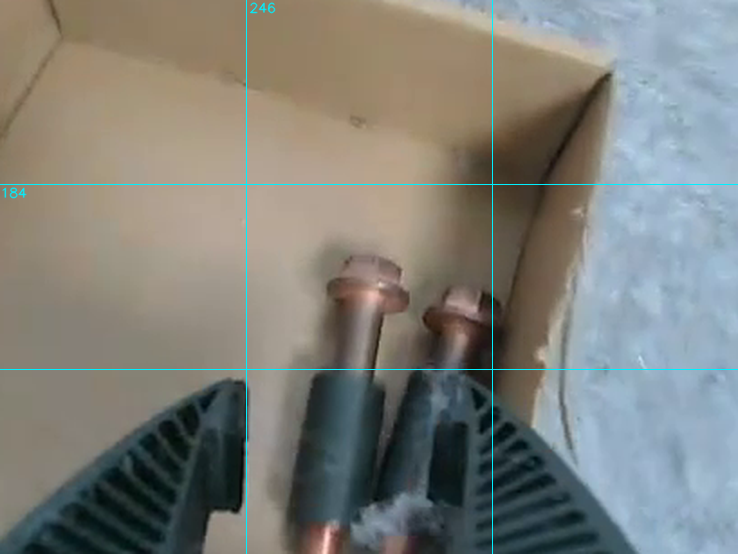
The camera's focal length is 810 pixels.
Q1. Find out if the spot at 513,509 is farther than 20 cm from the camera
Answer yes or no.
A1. no

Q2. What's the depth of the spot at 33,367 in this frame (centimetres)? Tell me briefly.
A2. Depth: 19.8 cm.

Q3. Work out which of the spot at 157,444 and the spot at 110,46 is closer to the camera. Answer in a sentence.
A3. The closer one is the spot at 157,444.

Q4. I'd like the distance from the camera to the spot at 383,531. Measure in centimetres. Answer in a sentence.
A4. The camera is 18.1 cm from the spot at 383,531.

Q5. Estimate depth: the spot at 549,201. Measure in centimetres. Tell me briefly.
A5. Depth: 20.9 cm.

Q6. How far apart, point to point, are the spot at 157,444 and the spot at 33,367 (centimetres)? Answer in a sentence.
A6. I get 10.6 cm.

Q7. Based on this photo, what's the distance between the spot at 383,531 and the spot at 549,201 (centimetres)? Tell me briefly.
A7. Best guess: 9.1 cm.

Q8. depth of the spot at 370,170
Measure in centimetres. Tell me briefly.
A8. Depth: 22.7 cm.

